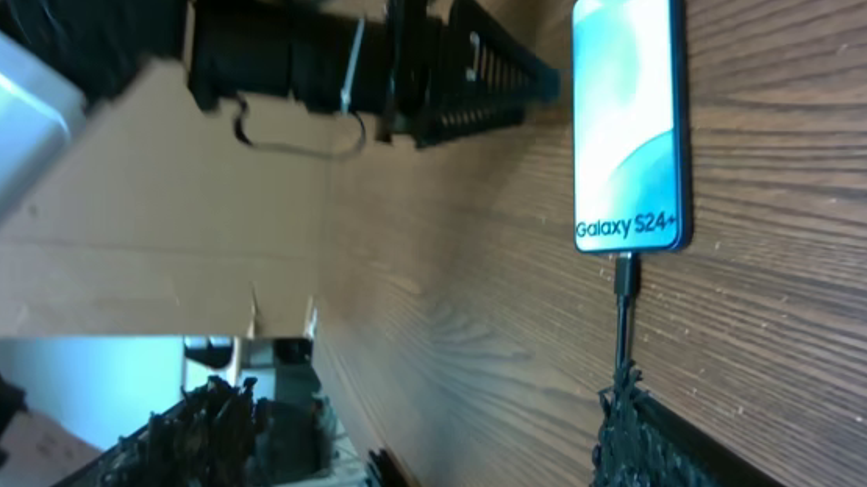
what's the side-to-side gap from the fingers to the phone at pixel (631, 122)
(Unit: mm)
Estimate: 104 mm right.
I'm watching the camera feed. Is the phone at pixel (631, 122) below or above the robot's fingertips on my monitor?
The phone at pixel (631, 122) appears above the robot's fingertips in the photo.
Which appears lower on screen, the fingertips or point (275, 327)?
The fingertips are lower in the image.
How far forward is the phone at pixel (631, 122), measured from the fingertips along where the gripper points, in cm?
Roughly 19.3 cm.
